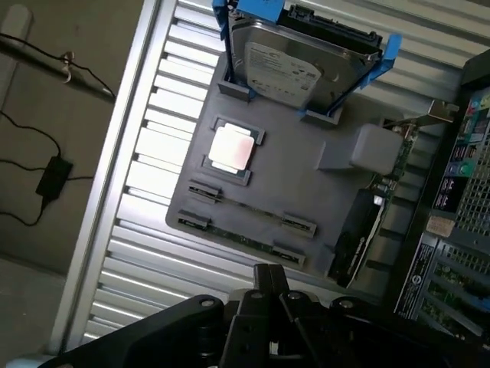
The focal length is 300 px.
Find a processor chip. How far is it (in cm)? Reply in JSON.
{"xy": [230, 147], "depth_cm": 32.3}
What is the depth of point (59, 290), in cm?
107.6
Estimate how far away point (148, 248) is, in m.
0.355
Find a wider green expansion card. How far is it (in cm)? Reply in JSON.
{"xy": [367, 215], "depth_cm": 26.8}
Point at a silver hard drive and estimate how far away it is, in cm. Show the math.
Position in the image: (294, 65)
Endpoints: (230, 43), (362, 77)
Size in pixels = sqrt((362 - 230)^2 + (77 - 43)^2) = 136 px
Actual size ≈ 9.8 cm
Depth = focal length * actual size / size in pixels = 300 * 9.8 / 136 = 21.6 cm
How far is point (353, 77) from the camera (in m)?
0.212
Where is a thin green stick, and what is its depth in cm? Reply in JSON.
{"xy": [238, 237], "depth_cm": 34.3}
